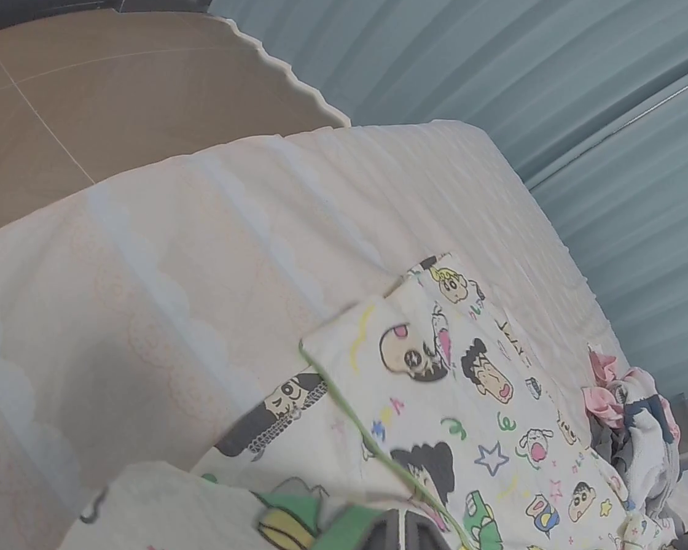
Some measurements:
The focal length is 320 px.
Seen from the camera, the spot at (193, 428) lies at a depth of 11.6 cm.
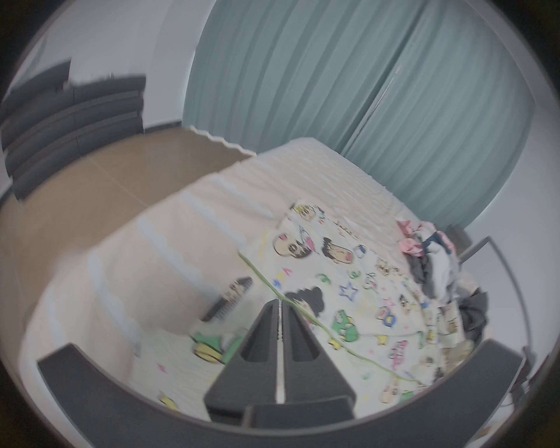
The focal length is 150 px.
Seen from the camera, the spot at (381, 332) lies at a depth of 16.0 cm.
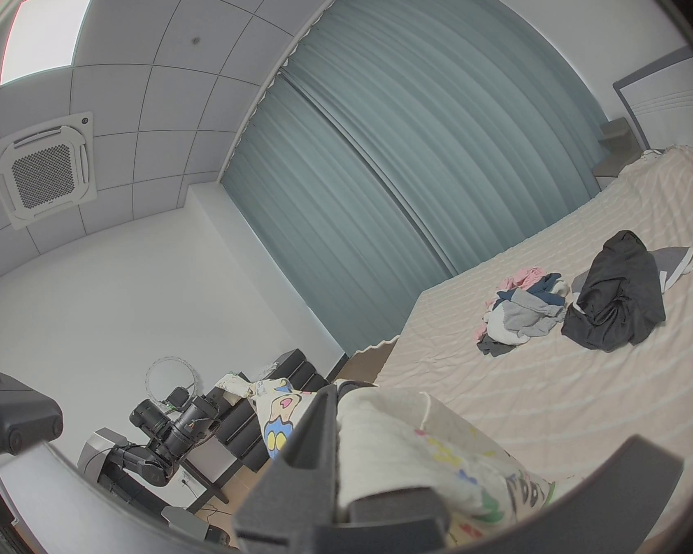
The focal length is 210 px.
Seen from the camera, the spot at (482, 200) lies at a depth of 134.4 cm.
